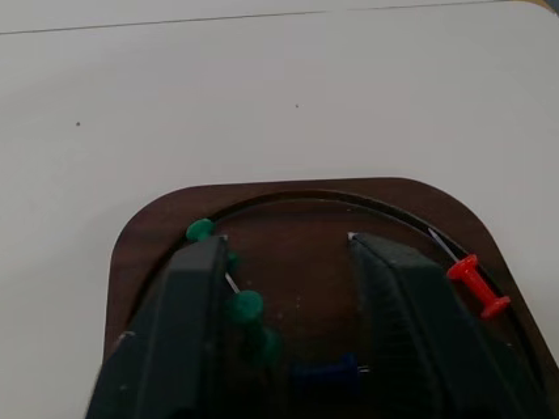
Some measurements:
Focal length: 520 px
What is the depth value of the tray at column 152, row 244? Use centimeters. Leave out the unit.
12.5

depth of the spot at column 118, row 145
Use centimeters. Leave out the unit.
16.3

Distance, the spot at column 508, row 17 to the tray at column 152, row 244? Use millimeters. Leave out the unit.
201

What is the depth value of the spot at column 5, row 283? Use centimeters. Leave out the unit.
13.0

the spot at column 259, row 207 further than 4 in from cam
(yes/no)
Yes

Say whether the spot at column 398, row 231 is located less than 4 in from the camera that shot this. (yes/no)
No

